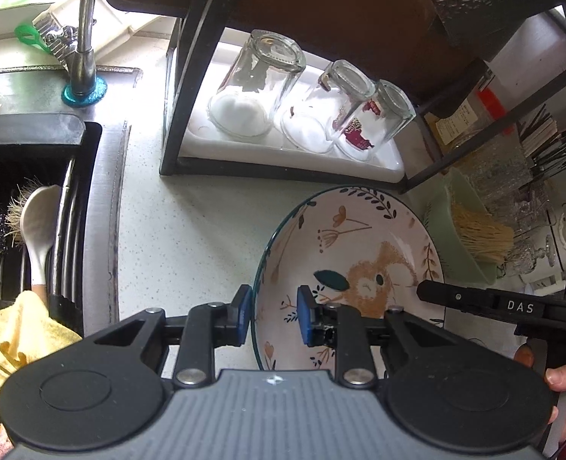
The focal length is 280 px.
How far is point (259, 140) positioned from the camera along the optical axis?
24.9 centimetres

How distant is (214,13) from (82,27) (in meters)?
0.141

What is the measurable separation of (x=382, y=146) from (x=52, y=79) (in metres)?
0.386

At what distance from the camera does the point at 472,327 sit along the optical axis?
346mm

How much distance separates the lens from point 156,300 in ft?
0.569

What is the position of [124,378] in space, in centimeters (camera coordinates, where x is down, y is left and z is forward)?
(3.5, 3.7, 5.3)

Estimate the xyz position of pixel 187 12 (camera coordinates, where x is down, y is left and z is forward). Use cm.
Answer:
(-15.3, 6.7, 14.8)

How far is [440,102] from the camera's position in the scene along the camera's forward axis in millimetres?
289

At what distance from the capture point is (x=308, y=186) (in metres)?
0.272

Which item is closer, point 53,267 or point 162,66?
point 53,267

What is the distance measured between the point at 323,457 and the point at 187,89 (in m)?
0.158

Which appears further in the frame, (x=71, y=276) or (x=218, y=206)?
(x=218, y=206)

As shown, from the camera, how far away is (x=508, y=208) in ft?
1.324

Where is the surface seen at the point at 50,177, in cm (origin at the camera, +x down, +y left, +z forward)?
(-4.4, 19.9, 18.0)

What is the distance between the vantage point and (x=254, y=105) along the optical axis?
0.246 metres

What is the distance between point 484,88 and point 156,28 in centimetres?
49.3

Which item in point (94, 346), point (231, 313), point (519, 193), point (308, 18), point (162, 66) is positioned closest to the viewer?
point (94, 346)

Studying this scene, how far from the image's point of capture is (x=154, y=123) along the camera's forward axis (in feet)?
0.714

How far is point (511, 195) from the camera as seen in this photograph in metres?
0.400

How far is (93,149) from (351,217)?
0.700 feet

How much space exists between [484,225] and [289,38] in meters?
0.320

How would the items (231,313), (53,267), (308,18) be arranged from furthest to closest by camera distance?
(308,18)
(53,267)
(231,313)

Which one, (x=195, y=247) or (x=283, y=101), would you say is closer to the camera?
(x=195, y=247)
